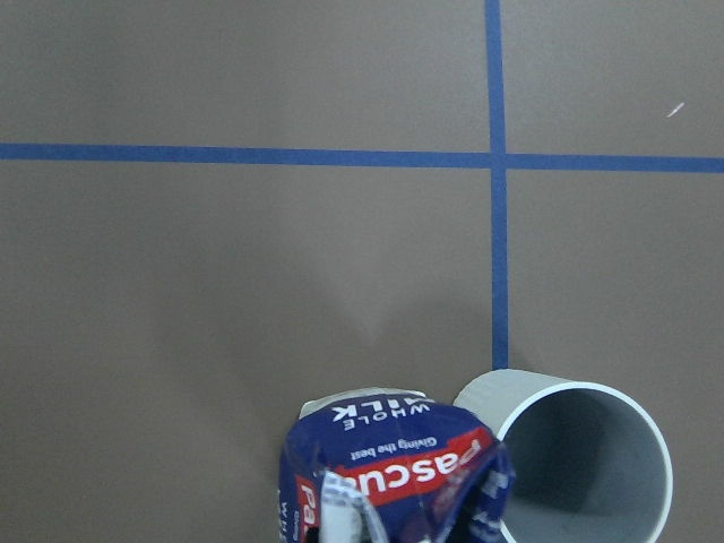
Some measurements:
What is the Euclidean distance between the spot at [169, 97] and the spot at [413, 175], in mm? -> 155 mm
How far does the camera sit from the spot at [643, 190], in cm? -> 33.0 cm
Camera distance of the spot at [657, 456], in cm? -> 22.5 cm
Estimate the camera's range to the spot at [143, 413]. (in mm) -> 301 mm
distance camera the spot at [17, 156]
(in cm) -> 30.8 cm
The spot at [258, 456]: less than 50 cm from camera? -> yes
